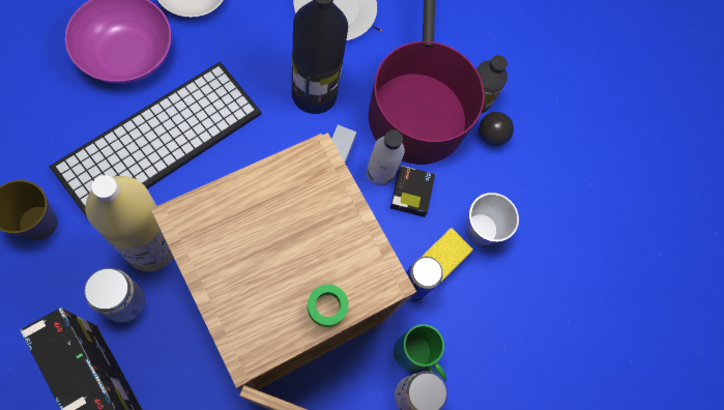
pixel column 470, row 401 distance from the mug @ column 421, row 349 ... 12.2 cm
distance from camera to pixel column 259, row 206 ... 89.8 cm
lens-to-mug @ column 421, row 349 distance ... 114.3 cm
